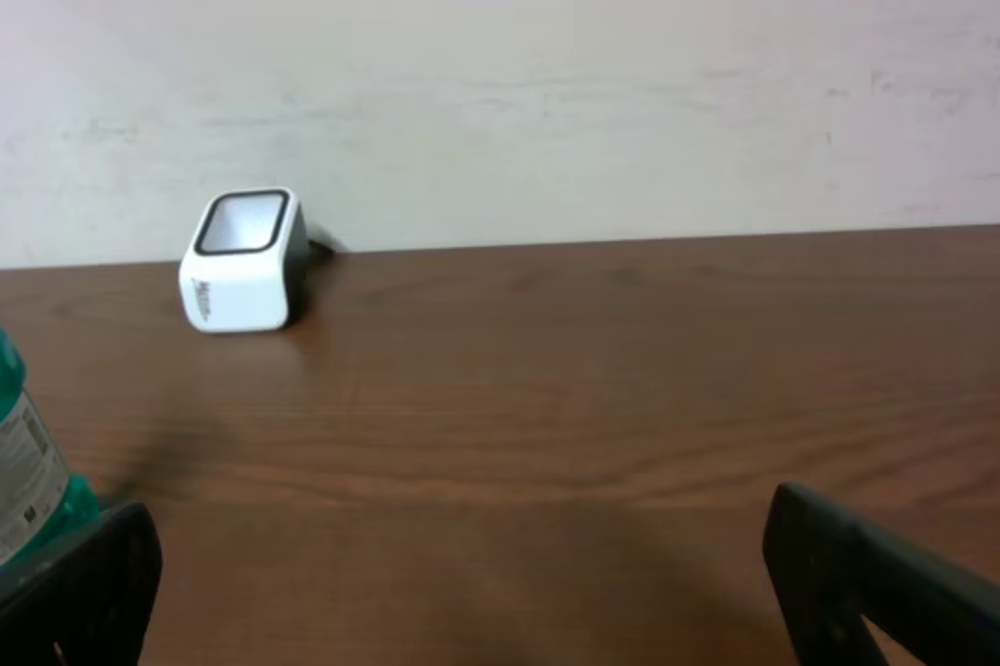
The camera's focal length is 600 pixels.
Question: fingers to the white label at pixel [2, 486] how far
Measure in inches.
Answer: Roughly 10.2 inches.

